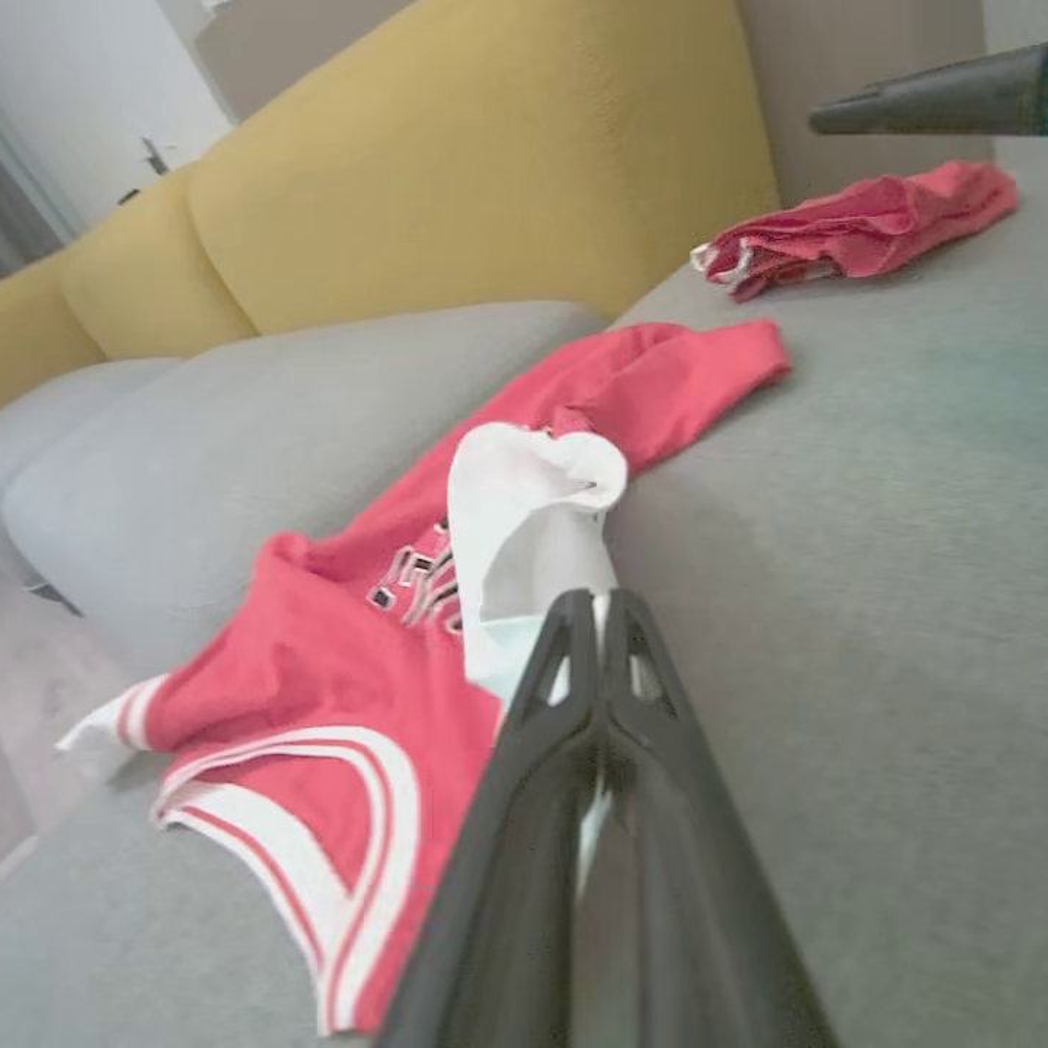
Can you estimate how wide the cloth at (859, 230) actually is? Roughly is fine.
5 cm

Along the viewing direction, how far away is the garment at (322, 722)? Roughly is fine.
29 cm

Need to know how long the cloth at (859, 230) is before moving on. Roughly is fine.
22 cm

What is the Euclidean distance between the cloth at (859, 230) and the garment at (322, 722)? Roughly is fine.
40 cm

